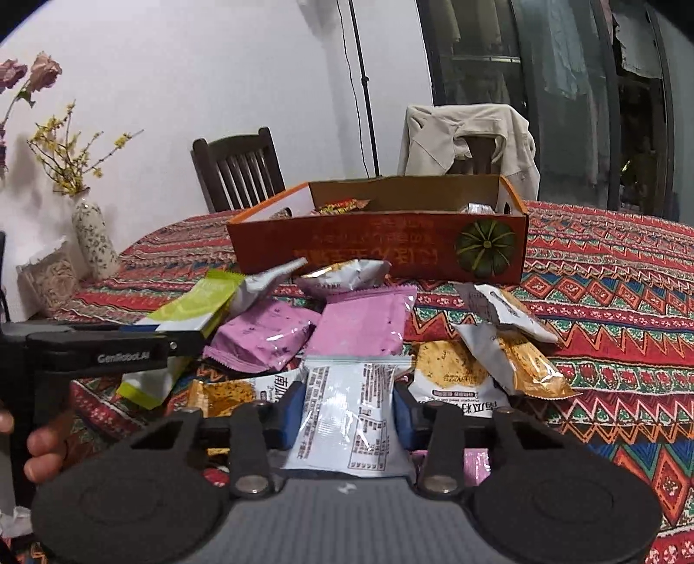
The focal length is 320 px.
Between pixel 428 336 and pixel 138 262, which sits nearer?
pixel 428 336

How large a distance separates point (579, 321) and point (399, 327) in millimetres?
157

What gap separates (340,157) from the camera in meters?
1.810

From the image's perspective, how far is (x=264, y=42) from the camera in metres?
0.993

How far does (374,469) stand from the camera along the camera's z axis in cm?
11.2

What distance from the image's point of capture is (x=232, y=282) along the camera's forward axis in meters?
0.281

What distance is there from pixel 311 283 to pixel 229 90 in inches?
42.81

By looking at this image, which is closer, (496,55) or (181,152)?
(181,152)

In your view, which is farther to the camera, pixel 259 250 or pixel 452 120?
pixel 452 120

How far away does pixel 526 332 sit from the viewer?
7.02 inches

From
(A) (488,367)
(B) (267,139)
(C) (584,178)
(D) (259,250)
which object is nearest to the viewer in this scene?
(A) (488,367)

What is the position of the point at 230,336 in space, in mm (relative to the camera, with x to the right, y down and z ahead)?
(-88, 17, 231)

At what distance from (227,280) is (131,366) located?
150mm

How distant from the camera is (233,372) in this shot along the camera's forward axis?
230 millimetres

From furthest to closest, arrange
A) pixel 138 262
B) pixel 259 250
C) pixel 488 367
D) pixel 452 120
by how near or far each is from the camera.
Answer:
pixel 452 120 → pixel 138 262 → pixel 259 250 → pixel 488 367

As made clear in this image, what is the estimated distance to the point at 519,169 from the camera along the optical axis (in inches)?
38.47

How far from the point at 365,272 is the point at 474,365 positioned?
11.6 cm

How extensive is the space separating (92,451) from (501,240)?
0.379 metres

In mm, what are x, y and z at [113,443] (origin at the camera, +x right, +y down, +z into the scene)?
(-171, 95, 175)

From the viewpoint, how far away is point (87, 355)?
12.0 centimetres

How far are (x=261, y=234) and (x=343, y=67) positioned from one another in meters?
1.793

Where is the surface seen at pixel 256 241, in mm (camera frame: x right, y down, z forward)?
(-104, -82, 348)

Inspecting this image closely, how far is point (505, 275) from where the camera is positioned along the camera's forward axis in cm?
27.6
